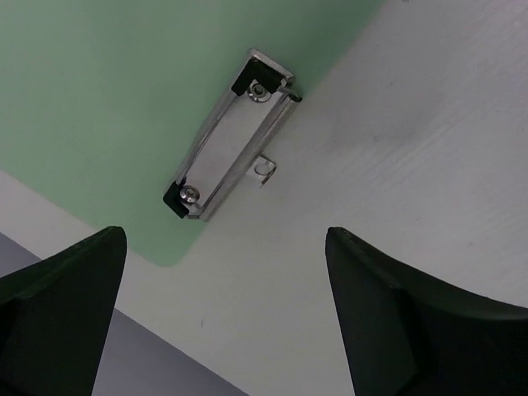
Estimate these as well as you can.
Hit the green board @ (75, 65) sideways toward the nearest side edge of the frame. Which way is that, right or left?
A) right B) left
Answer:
B) left
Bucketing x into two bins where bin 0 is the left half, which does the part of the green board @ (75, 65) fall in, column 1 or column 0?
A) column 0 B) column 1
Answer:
A) column 0
